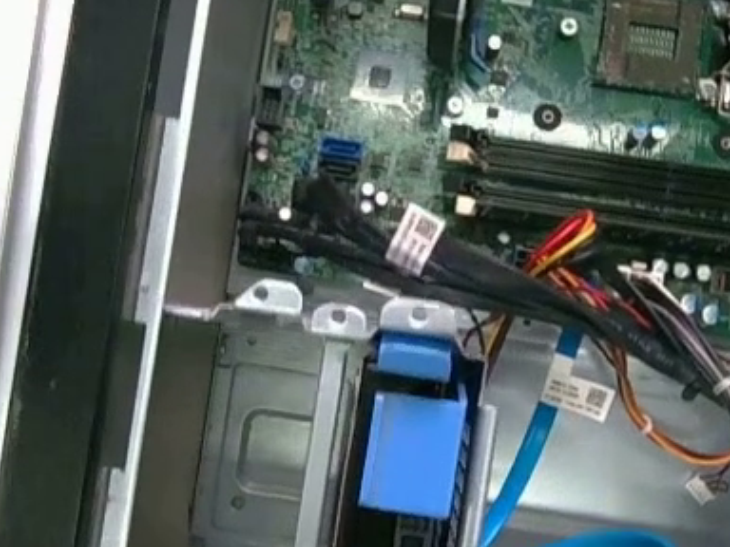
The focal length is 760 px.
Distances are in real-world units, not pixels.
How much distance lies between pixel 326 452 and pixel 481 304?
9.6 cm

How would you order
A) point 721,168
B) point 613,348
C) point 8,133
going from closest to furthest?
point 613,348, point 721,168, point 8,133

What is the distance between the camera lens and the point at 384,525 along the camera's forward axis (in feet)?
0.568

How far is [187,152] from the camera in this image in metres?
0.168

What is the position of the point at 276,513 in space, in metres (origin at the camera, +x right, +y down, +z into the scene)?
(-0.038, 0.104, 0.321)

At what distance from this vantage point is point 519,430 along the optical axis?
32.0 cm

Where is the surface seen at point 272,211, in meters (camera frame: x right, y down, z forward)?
(-0.037, -0.025, 0.307)

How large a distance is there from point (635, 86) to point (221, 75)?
0.563 ft

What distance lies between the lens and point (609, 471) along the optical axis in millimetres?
319

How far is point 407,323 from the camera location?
0.170 m

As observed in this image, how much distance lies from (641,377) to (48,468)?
0.244m

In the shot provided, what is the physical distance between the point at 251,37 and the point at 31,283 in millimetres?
162

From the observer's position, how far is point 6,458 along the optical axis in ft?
0.511

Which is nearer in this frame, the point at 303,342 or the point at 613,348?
the point at 613,348

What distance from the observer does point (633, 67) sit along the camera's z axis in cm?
31.4

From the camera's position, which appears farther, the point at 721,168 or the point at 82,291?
the point at 721,168

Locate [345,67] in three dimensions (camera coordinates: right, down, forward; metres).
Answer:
(-0.008, -0.086, 0.322)

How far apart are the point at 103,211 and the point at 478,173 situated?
0.592ft

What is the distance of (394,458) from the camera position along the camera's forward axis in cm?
16.9

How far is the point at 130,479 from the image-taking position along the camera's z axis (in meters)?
0.162

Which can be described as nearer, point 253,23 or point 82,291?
point 82,291

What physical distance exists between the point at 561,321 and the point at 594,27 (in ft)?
0.468

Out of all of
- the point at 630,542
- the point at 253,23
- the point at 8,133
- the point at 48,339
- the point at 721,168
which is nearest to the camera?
the point at 48,339
